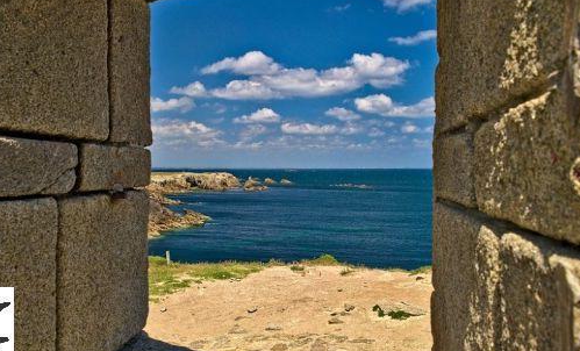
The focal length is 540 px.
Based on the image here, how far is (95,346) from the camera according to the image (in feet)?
9.79

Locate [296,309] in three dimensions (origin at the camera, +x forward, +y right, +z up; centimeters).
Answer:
(843, 11, -208)

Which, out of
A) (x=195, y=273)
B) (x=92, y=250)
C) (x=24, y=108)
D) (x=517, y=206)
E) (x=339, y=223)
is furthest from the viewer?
(x=339, y=223)

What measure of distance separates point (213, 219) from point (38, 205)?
5098 centimetres

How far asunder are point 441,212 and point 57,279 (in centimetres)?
188

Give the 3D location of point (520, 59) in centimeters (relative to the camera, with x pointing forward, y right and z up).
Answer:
(136, 59, 30)

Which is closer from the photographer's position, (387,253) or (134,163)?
(134,163)

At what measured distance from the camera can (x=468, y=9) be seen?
1.90 meters

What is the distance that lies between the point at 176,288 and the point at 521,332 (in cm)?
1032

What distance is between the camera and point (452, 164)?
230 cm

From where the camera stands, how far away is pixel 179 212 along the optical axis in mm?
56536

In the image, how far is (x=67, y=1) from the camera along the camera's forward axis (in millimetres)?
2682

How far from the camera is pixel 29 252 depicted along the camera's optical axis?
2.45 metres

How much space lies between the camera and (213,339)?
6.76 meters

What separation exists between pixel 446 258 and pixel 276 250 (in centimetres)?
3214

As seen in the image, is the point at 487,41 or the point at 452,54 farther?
the point at 452,54

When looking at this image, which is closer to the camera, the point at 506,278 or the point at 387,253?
the point at 506,278

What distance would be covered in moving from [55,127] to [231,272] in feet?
35.7

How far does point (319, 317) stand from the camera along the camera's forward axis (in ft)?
25.1

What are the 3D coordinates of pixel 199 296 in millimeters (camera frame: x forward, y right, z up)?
(10275, -1719, -2300)

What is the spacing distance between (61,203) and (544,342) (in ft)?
7.40

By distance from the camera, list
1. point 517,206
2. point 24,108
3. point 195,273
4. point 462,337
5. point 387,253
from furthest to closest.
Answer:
1. point 387,253
2. point 195,273
3. point 24,108
4. point 462,337
5. point 517,206

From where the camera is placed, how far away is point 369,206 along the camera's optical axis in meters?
73.4
